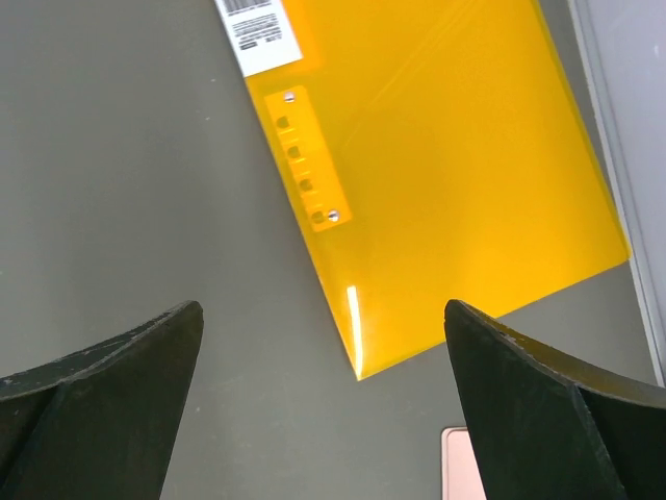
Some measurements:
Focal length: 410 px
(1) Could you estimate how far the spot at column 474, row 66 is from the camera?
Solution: It's 0.304 m away.
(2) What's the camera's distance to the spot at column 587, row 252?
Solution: It's about 0.315 m away.
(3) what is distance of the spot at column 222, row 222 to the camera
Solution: It's about 0.289 m away.
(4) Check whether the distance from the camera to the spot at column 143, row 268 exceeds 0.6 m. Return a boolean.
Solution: false
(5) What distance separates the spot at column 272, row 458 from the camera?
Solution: Around 0.286 m.
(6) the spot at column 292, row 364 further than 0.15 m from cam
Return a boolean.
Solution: true
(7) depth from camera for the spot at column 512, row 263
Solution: Close to 0.305 m.
